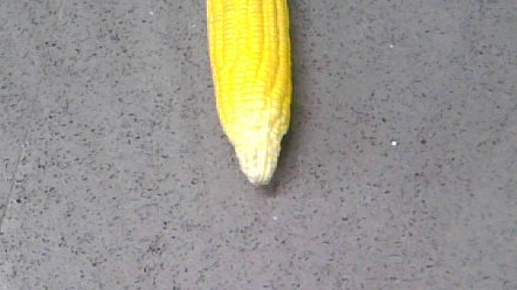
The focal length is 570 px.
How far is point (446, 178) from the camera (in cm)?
32.8
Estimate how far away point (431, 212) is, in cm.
31.6
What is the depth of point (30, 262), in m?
0.302
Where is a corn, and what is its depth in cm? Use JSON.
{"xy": [248, 8], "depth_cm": 33.7}
